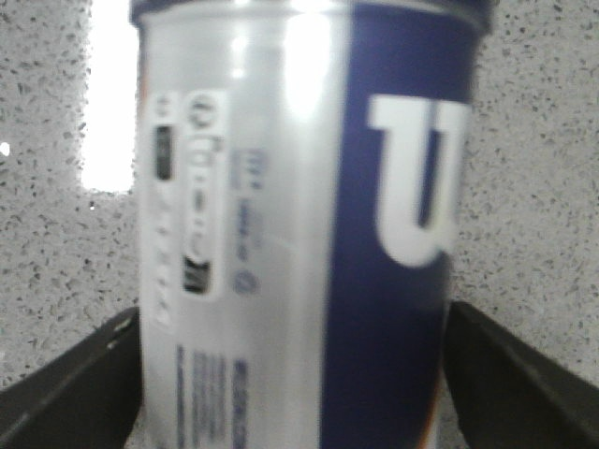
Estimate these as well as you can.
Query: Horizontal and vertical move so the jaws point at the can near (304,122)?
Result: Translate 0.001 m left and 0.058 m up.
